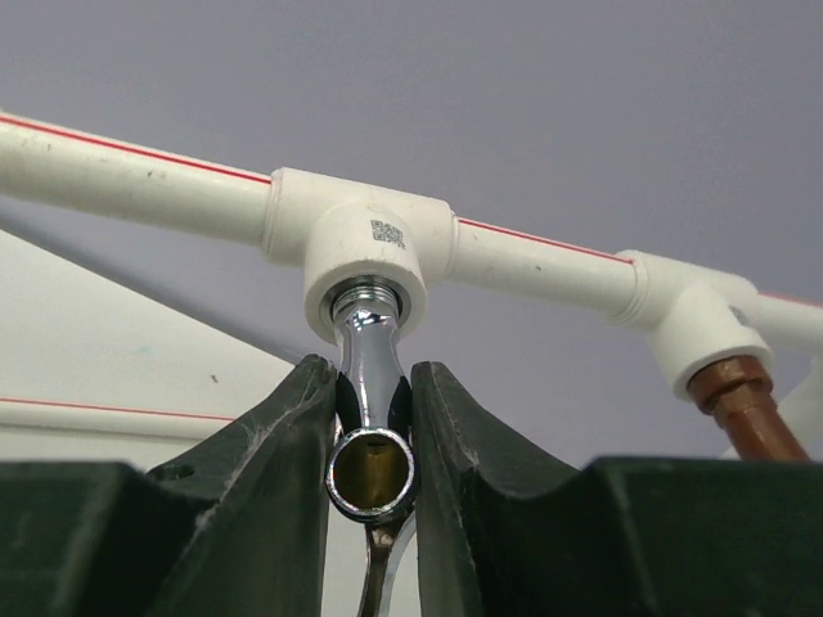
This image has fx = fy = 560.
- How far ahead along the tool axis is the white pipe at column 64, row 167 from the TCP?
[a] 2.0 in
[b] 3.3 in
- [a]
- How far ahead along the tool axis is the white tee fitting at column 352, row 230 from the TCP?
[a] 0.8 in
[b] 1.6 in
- [b]
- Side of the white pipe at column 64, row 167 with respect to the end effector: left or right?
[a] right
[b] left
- [b]
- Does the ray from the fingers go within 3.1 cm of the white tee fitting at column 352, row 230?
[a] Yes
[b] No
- [a]
